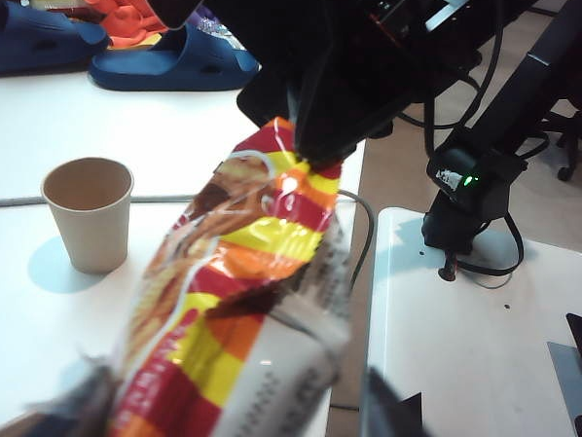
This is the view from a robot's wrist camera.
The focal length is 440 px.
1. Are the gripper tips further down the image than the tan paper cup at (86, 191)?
yep
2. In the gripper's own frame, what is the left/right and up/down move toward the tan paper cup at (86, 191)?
0.177 meters left, then 0.114 meters down
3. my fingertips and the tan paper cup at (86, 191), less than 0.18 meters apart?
nope
